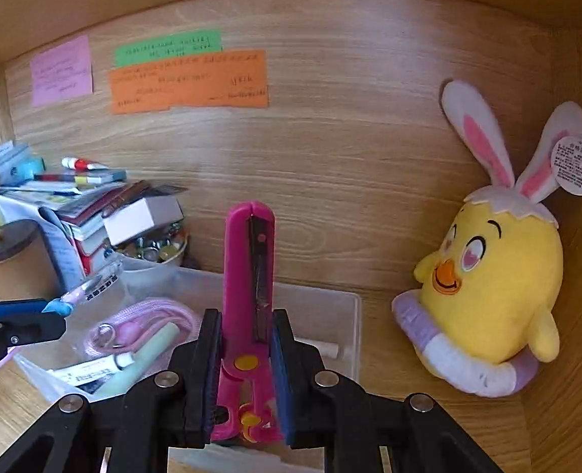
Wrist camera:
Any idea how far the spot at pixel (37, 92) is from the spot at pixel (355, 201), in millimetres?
492mm
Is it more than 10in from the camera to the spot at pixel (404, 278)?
yes
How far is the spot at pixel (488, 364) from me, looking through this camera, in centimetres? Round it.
19cm
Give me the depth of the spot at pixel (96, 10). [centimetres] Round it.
22cm
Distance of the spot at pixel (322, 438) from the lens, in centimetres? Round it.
6cm
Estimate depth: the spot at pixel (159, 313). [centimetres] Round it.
27cm
